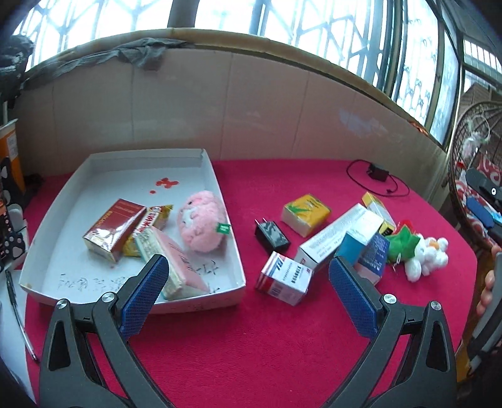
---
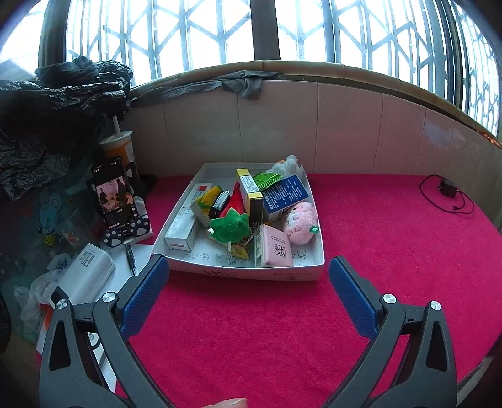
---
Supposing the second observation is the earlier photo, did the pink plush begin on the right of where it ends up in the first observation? Yes
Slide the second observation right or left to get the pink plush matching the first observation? Left
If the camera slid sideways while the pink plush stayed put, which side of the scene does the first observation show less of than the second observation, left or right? Left
